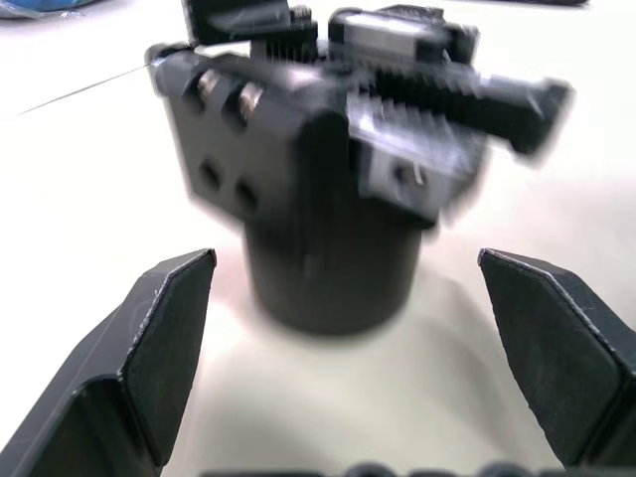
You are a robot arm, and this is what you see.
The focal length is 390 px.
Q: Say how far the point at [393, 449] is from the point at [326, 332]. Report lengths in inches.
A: About 1.3 inches
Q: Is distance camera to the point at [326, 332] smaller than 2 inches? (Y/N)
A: N
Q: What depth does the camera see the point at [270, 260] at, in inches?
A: About 3.6 inches
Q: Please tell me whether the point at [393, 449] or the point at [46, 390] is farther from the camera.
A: The point at [393, 449]
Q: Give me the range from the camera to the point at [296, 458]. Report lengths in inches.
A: About 3.2 inches
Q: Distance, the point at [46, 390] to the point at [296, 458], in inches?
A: About 1.9 inches
